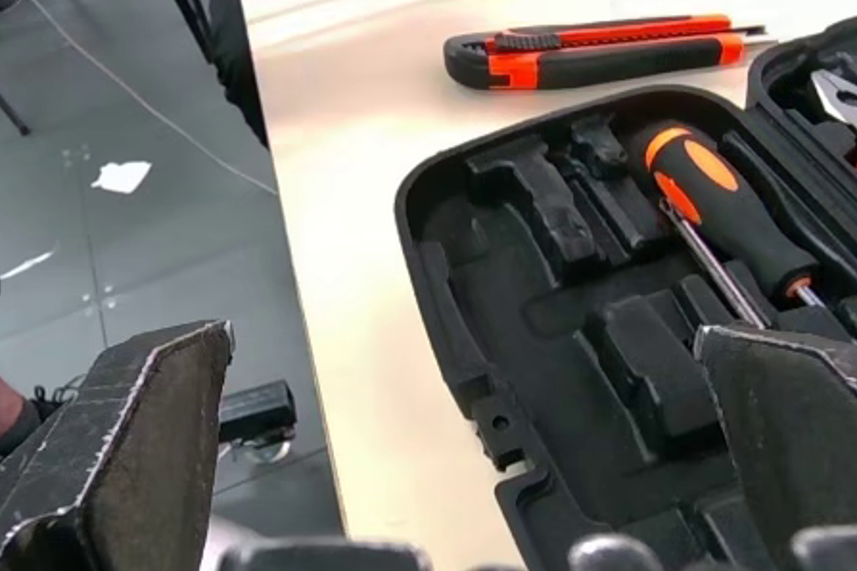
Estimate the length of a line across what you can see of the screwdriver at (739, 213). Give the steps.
Real size ≈ 2.1 cm
Opposite edges: (710, 238), (758, 197)
Apparent size = sqrt((758 - 710)^2 + (238 - 197)^2) = 63 px
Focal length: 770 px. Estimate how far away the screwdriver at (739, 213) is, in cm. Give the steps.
Distance from the camera = focal length * real size / apparent size = 770 * 2.1 / 63 = 25.7 cm
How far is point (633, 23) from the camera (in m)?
0.353
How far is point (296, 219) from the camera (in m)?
0.322
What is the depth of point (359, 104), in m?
0.365
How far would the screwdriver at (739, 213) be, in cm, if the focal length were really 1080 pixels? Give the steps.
Distance from the camera = focal length * real size / apparent size = 1080 * 2.1 / 63 = 36.0 cm
